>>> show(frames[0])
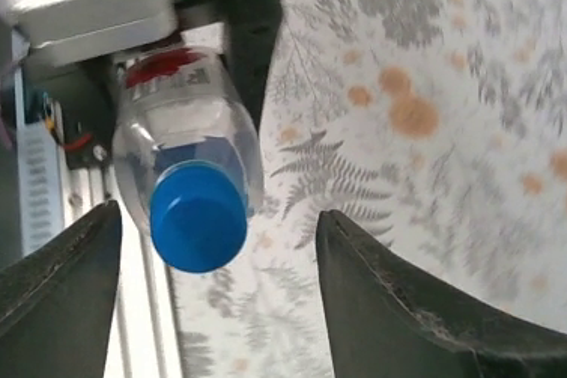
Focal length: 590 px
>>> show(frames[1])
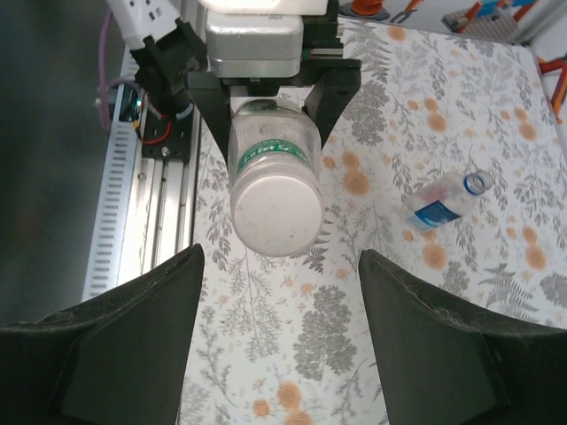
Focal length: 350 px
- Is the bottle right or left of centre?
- right
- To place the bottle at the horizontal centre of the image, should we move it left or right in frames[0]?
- right
